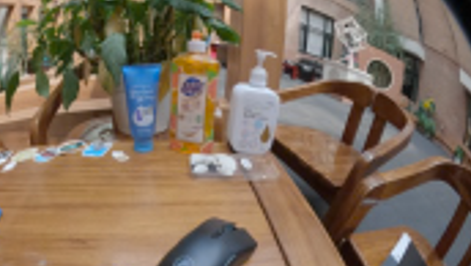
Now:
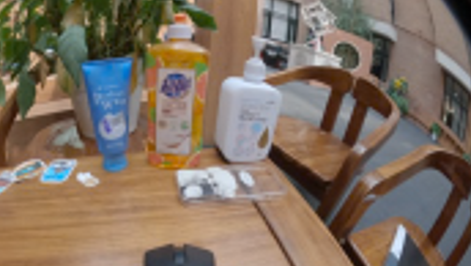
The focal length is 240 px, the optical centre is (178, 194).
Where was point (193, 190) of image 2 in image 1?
[200, 168]
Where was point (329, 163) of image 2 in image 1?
[343, 171]
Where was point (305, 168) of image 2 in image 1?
[317, 173]
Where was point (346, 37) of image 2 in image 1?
[378, 54]
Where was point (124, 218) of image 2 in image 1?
[145, 182]
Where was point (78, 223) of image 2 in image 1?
[109, 183]
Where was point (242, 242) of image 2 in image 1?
[233, 207]
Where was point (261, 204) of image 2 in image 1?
[255, 183]
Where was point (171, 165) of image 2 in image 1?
[187, 150]
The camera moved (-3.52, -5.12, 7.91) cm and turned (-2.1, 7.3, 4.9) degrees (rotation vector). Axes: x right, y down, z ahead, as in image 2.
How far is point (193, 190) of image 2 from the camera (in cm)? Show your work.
Same point in image 1: (200, 168)
Lens distortion: small
Without the rotation = (200, 168) rotated by (2.1, -7.3, -4.9) degrees = (167, 159)
Shift in y = 159 - 190 = -31 px
Pixels from centre = 159 - 194 = -35 px
Depth = (focal length * move down - pixels from centre * move ahead) / shift = (240 * (-5.12) - (-35) * 7.91) / (-31) = (-1228.8 - (-276.85)) / (-31) = -951.95 / (-31) = 30.7 cm
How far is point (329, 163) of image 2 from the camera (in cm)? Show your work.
Same point in image 1: (343, 171)
Lens distortion: too large to triangulate
Estimated depth: about 75.6 cm
